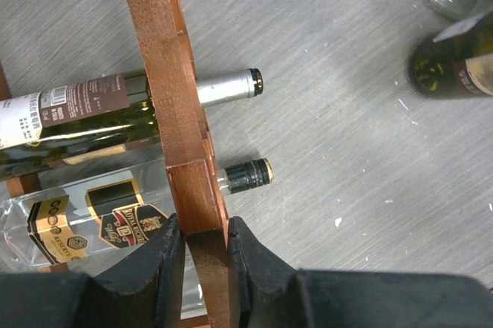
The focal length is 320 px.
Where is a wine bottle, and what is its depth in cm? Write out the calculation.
Position in the image: (465, 64)
Opposite edges: (465, 20), (469, 96)
Apparent size = √((469 - 465)² + (96 - 20)²) = 76 px
Physical size ≈ 6.8 cm
Depth = focal length × physical size / apparent size = 320 × 6.8 / 76 = 28.6 cm
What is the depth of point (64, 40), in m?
0.347
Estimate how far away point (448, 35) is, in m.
0.299
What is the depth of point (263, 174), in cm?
33.4
